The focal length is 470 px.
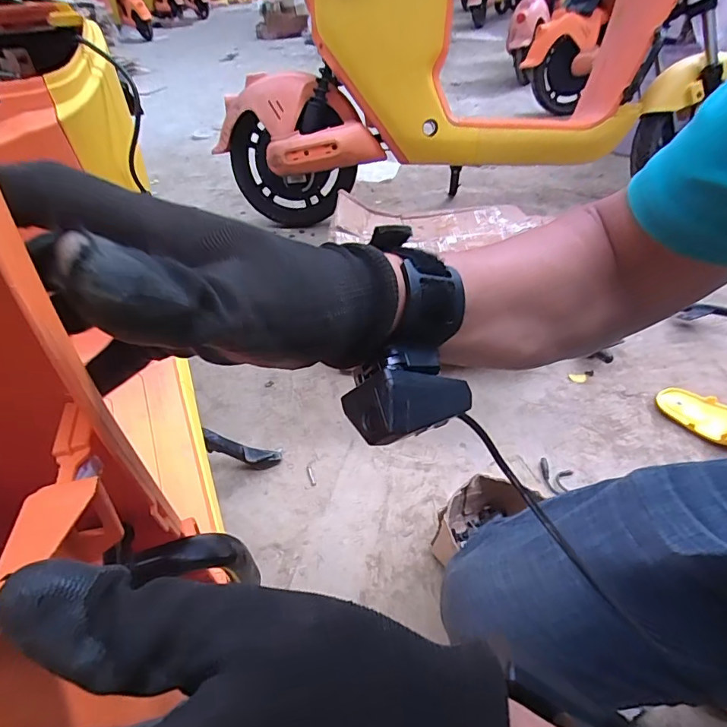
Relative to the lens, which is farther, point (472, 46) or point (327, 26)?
point (472, 46)

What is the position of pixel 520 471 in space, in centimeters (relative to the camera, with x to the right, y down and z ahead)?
(25.5, 17.7, 77.1)

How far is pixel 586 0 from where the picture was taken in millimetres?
1560

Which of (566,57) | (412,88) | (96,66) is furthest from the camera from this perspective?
(566,57)

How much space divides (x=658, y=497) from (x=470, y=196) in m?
1.25

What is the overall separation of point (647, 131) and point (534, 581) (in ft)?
3.91

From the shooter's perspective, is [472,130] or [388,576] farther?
[472,130]

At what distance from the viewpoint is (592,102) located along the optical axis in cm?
112.1

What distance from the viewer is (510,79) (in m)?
2.08

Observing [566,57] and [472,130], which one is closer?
[472,130]

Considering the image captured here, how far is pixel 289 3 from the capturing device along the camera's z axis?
2171 millimetres

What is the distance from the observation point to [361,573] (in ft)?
2.16

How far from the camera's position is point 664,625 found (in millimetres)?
324

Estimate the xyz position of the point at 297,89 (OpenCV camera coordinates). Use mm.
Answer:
(-161, -663, 1130)

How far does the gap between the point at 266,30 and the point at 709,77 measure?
6.360 ft

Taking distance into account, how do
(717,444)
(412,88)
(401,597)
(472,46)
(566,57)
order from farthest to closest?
(472,46) > (566,57) > (412,88) > (717,444) > (401,597)

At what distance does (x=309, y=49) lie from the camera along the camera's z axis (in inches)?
91.32

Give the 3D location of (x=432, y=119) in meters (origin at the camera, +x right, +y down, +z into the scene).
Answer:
(0.163, -0.581, 1.127)

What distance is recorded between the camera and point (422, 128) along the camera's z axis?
113.0cm

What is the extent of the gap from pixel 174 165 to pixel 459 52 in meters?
1.49

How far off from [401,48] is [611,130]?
0.52m

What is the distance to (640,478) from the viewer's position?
1.238ft

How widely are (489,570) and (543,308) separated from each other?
218 mm
